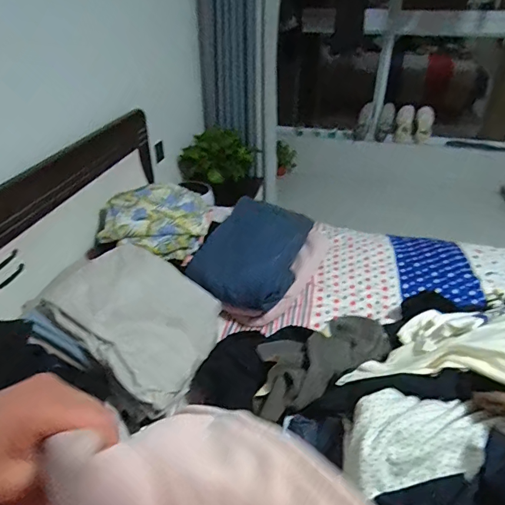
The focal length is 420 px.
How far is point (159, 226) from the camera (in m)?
1.216
